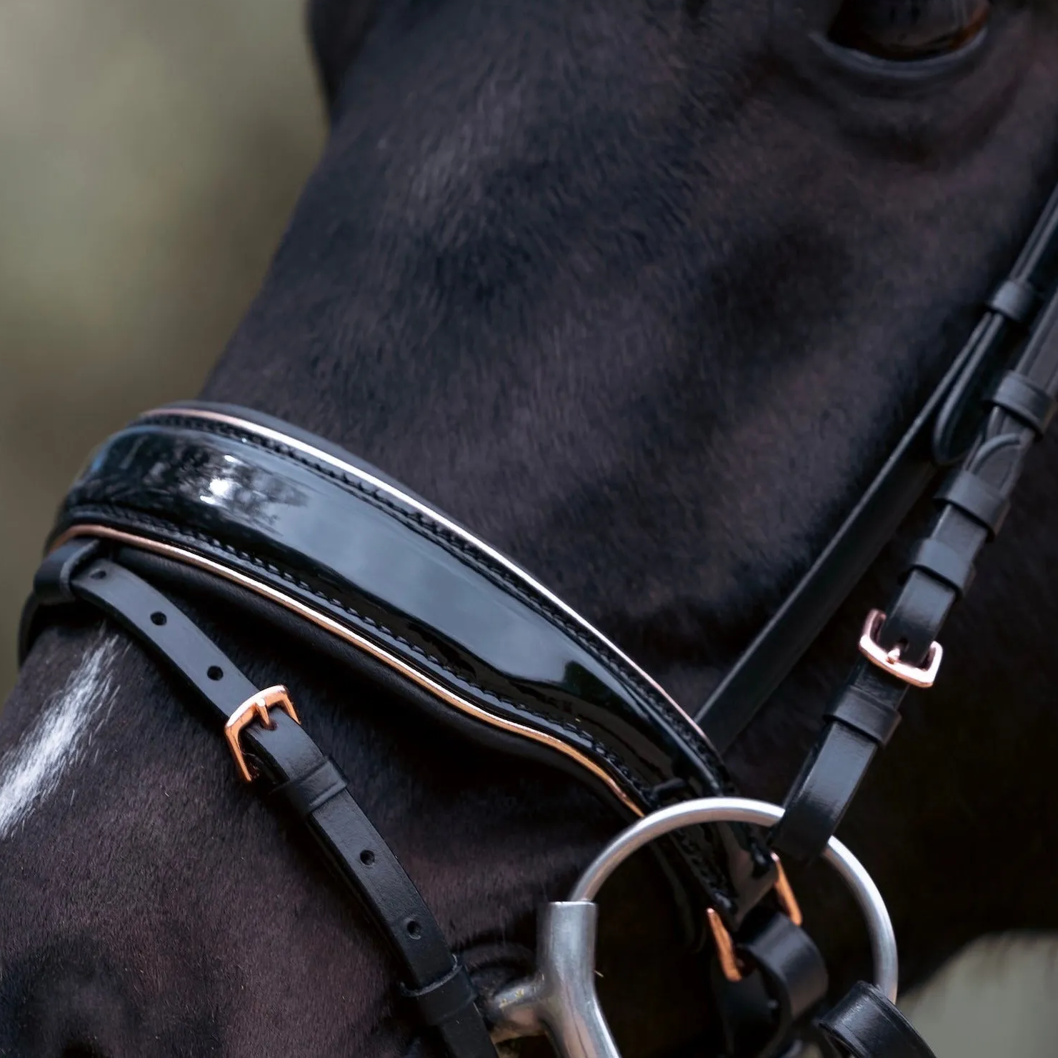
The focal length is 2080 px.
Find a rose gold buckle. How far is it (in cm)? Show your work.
Location: (726, 936)
Opposite edges: (719, 966), (789, 881)
Size in the image = √((789 - 719)² + (966 - 881)²) = 110 px
Actual size ≈ 2.5 cm
Distance from the camera = focal length · actual size / size in the image = 2080 · 2.5 / 110 = 47.3 cm
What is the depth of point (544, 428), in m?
0.456
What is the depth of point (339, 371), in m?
0.462
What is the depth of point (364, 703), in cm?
44.2
